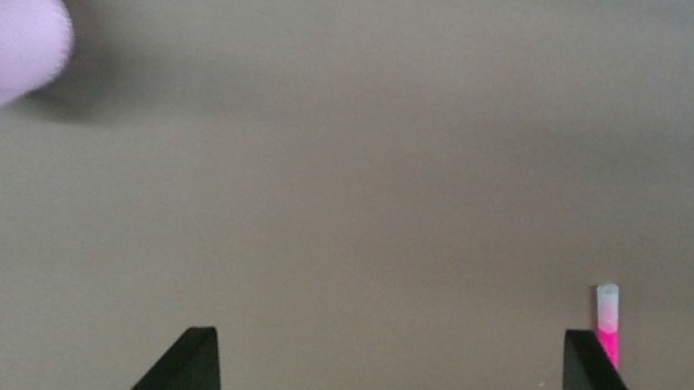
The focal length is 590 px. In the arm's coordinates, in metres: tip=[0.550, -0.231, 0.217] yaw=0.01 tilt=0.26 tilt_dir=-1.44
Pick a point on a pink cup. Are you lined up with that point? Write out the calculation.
Pink cup: at (5, 23)
Spot straight below the gripper: (399, 124)
Gap right in the picture: about -0.195 m
Gap up in the picture: about 0.076 m
Picture right, in the arm's axes = (cos(yaw), sin(yaw)) = (cos(0.01), sin(0.01)) = (1.000, 0.010)
Picture up, in the arm's axes = (-sin(yaw), cos(yaw)) = (-0.010, 1.000)
Move = gap right * picture right + gap up * picture up = -0.195 * (1.000, 0.010) + 0.076 * (-0.010, 1.000) = (-0.196, 0.074) m
Goal = tip + move = (0.550, -0.231) + (-0.196, 0.074) = (0.354, -0.157) m
Distance to move = sqrt((-0.196)^2 + 0.074^2) = 0.210 m
Lined up (within 0.02 m)? 0.210 >= 0.02, so no
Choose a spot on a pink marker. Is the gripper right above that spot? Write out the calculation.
Pink marker: at (610, 289)
Spot straight below the gripper: (399, 124)
Gap right in the picture: about 0.151 m
Gap up in the picture: about -0.135 m
Picture right, in the arm's axes = (cos(yaw), sin(yaw)) = (cos(0.01), sin(0.01)) = (1.000, 0.010)
Picture up, in the arm's axes = (-sin(yaw), cos(yaw)) = (-0.010, 1.000)
Move = gap right * picture right + gap up * picture up = 0.151 * (1.000, 0.010) + (-0.135) * (-0.010, 1.000) = (0.152, -0.133) m
Goal = tip + move = (0.550, -0.231) + (0.152, -0.133) = (0.702, -0.364) m
Distance to move = sqrt(0.152^2 + (-0.133)^2) = 0.202 m
Lined up (within 0.02 m)? 0.202 >= 0.02, so no
